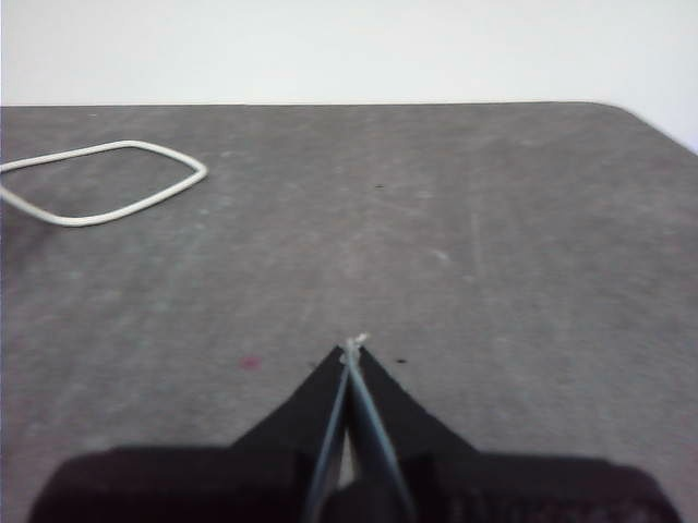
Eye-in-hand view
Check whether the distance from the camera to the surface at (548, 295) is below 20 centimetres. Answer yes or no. no
